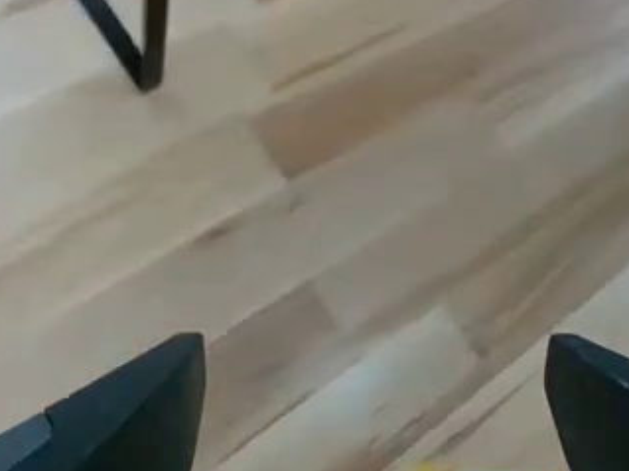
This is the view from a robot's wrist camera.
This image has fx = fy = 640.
### Of the two, the spot at pixel [555, 203] and the spot at pixel [24, 243], which one is farther back?
spot at pixel [555, 203]

### Depth of the spot at pixel [594, 221] from the viewer? I need it in cm. Digits only.
35.2

### How far away from the viewer does the spot at pixel [282, 322] sit? I need it in cm. Digits only.
28.9

### depth of the spot at pixel [162, 176]
I need it in cm. Digits only.
29.6

### the depth at the spot at pixel [209, 77]? I need it in cm. Digits only.
31.9

